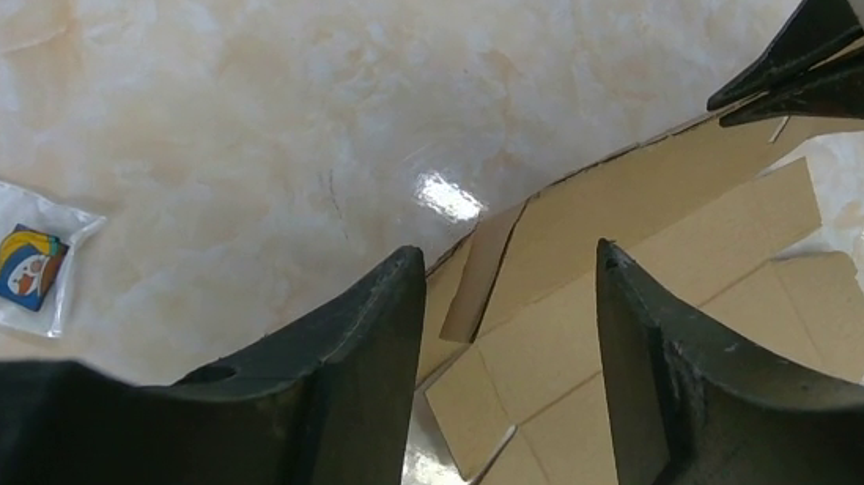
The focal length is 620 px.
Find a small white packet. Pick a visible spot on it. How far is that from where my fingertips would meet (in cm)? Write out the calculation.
Where the fingertips would meet: pixel (507, 259), depth ≈ 14.9 cm
Small white packet: pixel (35, 227), depth ≈ 23.6 cm
Forward = object depth − fingertip depth = 23.6 − 14.9 = 8.7 cm
Right of the fingertips ≈ -18.3 cm
Down from the fingertips ≈ -0.1 cm
Total distance = √(forward² + right² + down²) = √(8.7² + (-18.3)² + (-0.1)²) = 20.3 cm
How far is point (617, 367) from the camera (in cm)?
11.6
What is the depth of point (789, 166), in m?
0.371
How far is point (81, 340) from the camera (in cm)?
24.1
